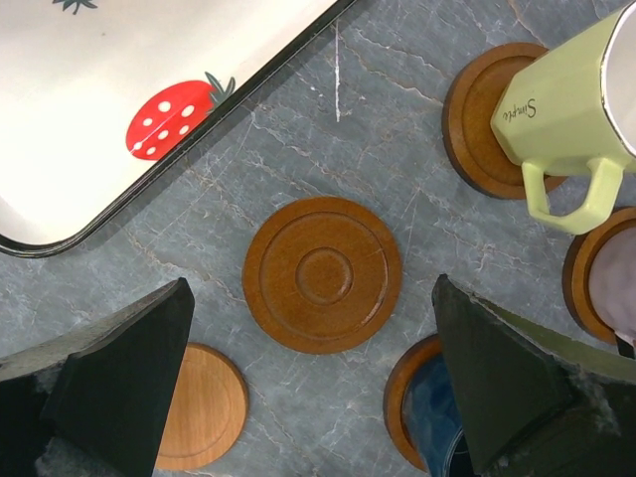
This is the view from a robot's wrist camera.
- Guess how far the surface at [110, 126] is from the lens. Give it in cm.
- Close to 27.4 centimeters.
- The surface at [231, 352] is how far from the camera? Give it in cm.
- About 30.0 centimeters from the camera.
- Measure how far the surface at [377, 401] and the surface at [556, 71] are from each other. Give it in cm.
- I'd say 24.3 centimeters.
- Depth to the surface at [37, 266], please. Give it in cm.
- 27.8 centimeters, roughly.
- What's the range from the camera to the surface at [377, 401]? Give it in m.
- That's 0.318 meters.
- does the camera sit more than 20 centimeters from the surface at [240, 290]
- yes
